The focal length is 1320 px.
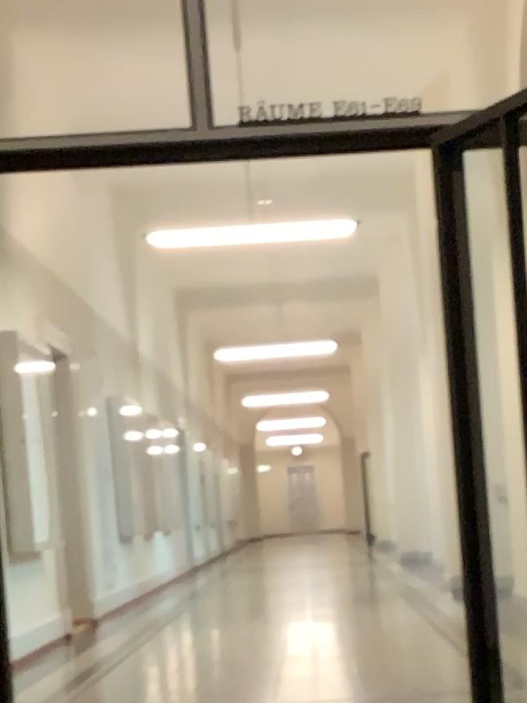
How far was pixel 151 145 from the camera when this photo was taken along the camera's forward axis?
4.73 meters

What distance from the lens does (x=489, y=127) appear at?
437 cm

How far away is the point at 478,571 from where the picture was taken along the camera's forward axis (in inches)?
176

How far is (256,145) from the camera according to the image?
15.4ft
